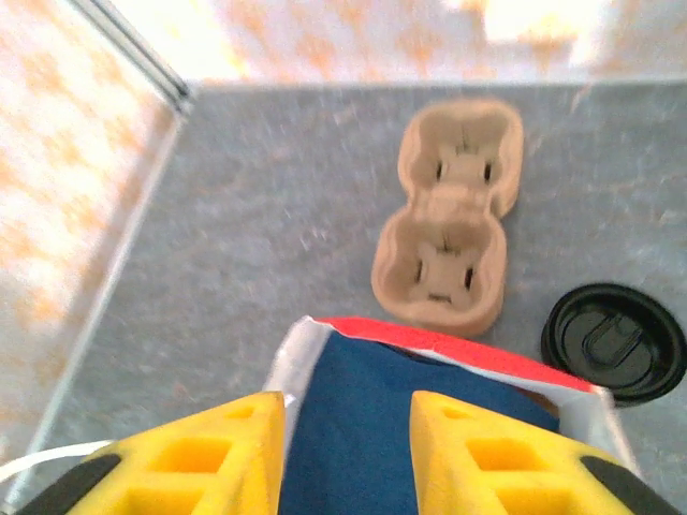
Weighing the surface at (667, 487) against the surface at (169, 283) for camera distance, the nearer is the surface at (667, 487).
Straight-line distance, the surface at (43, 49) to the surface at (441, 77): 51.2 cm.
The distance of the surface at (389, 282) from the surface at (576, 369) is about 15.8 cm.
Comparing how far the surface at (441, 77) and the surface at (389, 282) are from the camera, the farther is the surface at (441, 77).
